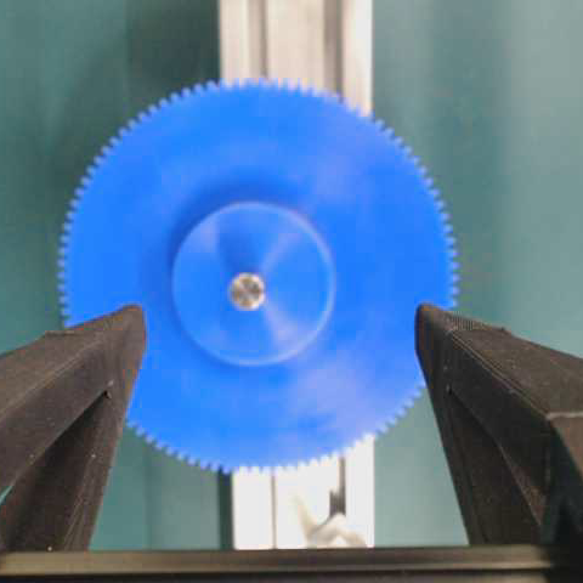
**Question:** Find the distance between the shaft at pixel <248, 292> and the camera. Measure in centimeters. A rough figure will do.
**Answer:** Approx. 26 cm.

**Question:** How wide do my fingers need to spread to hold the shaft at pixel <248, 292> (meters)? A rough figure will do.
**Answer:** Approx. 0.01 m.

